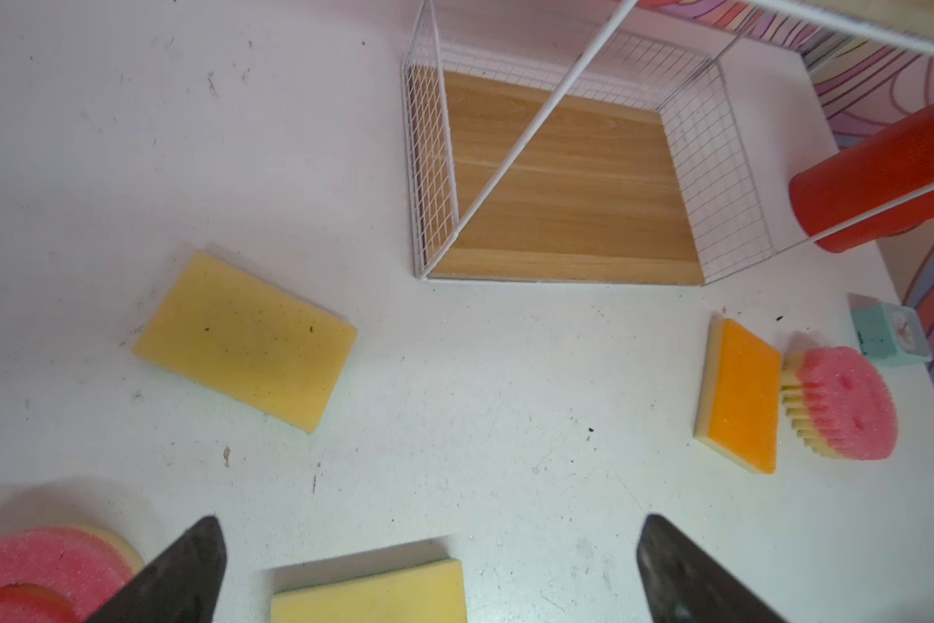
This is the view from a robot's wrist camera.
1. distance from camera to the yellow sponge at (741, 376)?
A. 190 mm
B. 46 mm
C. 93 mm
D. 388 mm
D
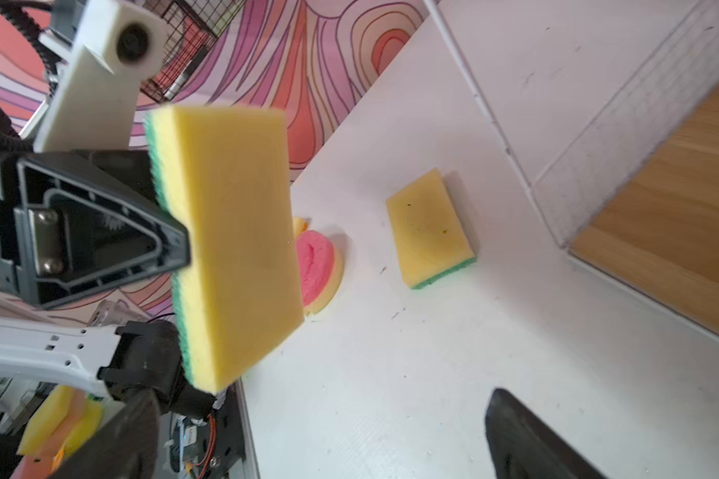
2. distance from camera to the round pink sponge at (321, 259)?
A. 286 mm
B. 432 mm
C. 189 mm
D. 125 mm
B
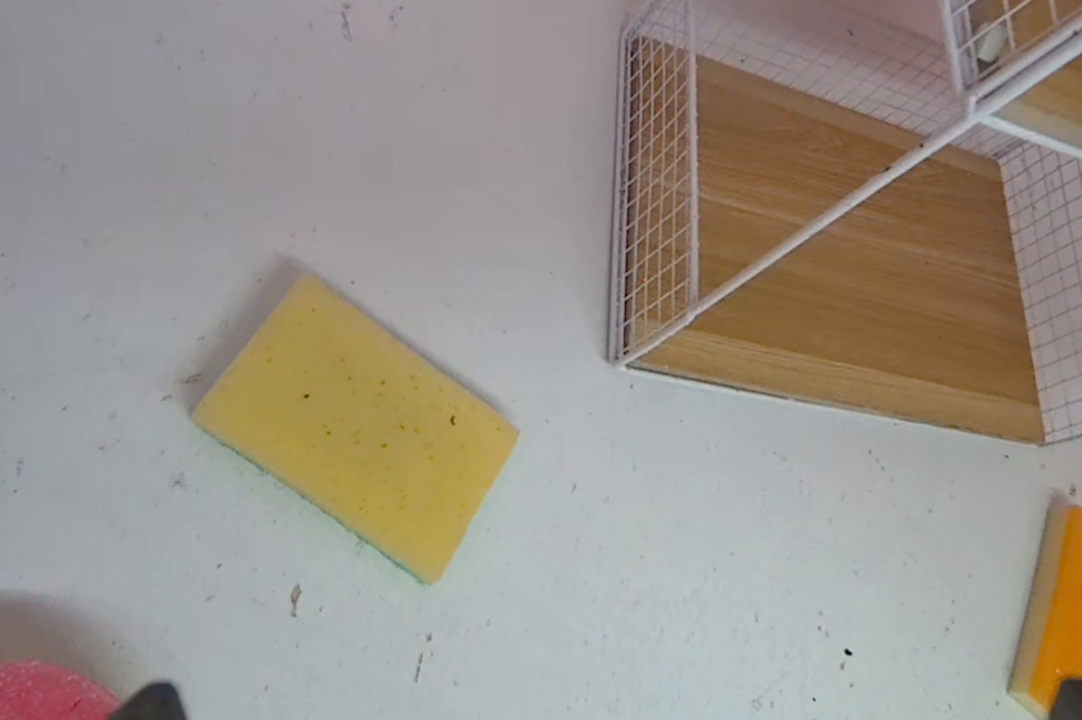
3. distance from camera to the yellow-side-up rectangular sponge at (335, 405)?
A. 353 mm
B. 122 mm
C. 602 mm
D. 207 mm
A
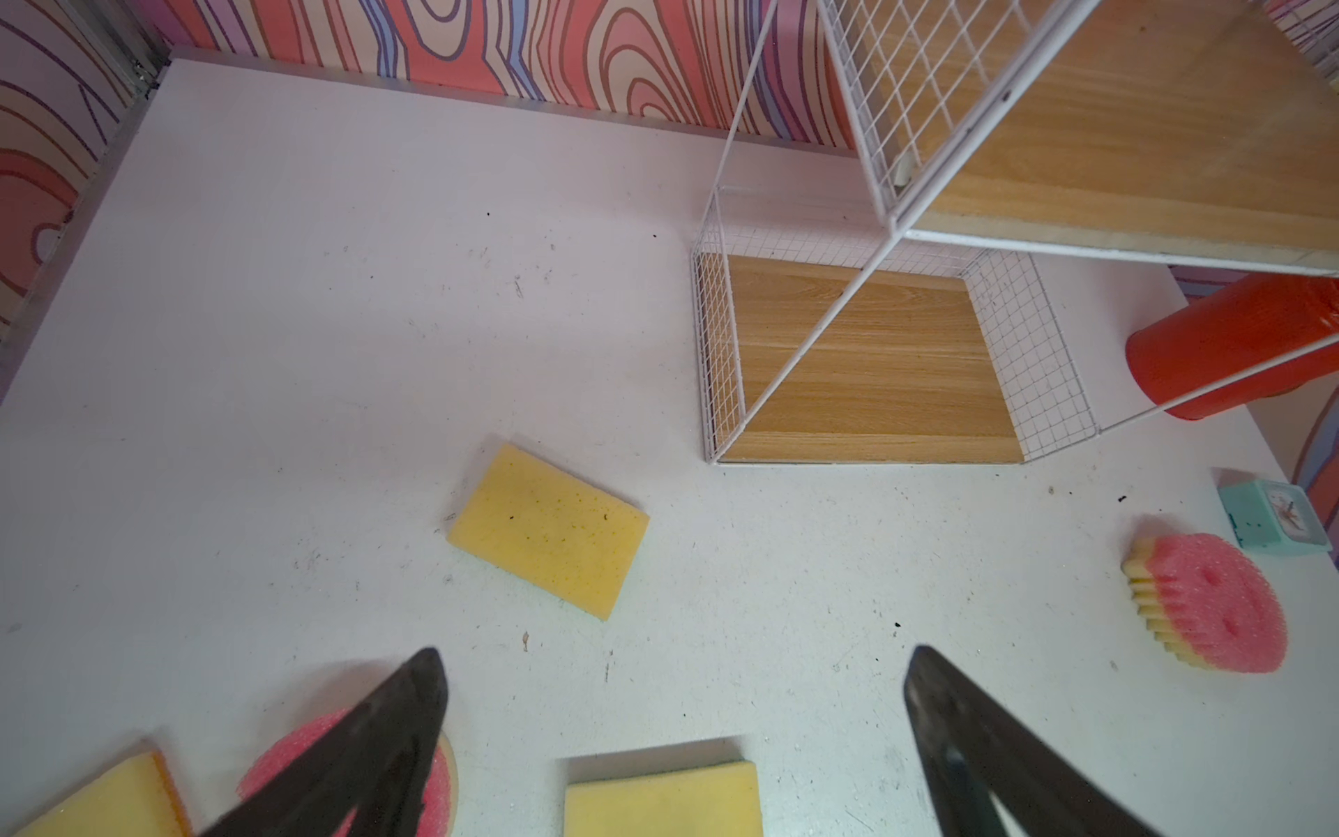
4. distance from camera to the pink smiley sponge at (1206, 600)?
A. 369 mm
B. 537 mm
A
